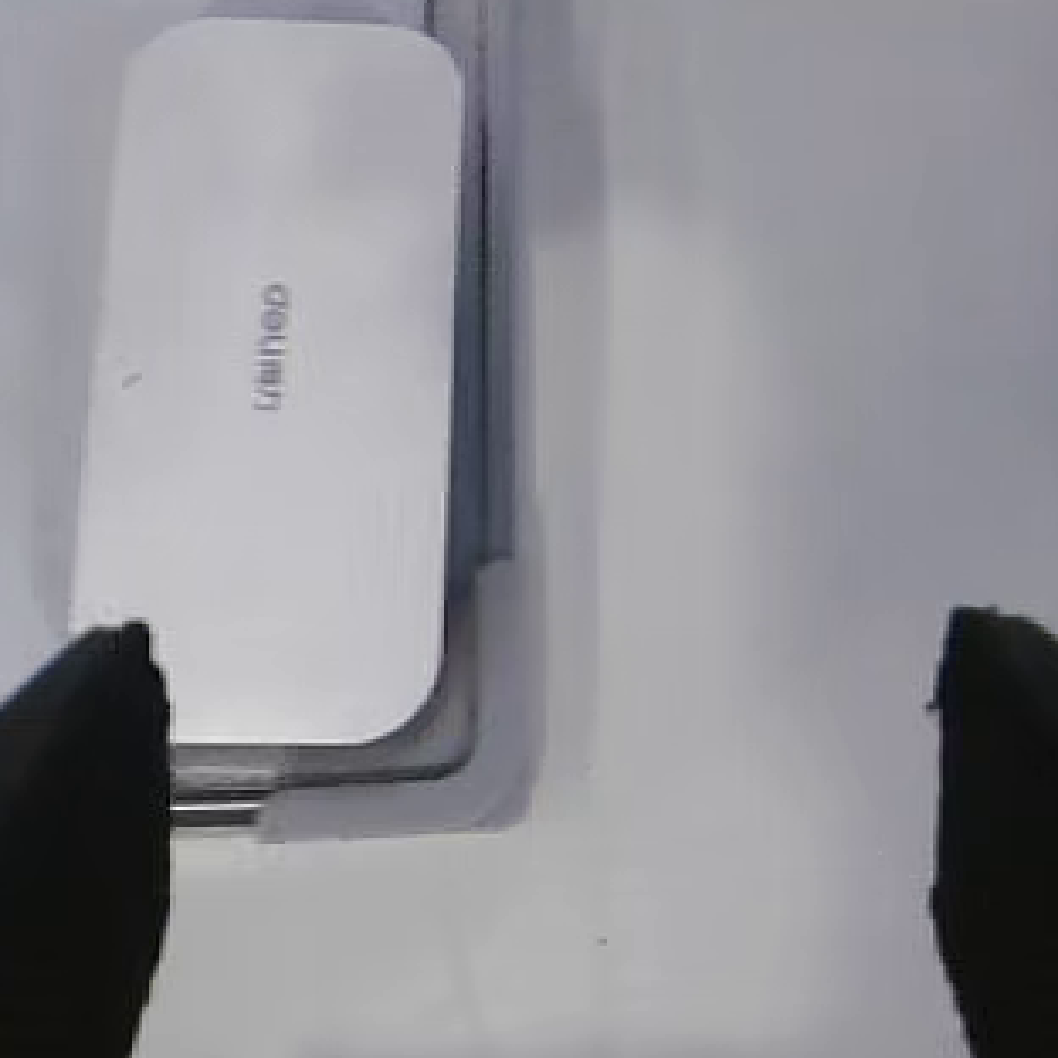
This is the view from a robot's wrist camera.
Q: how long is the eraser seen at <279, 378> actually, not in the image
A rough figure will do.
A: It's 14 centimetres long.
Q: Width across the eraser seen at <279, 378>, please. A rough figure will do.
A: That'd be about 6 centimetres.
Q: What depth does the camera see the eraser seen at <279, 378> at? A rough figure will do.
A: I'd say 29 centimetres.
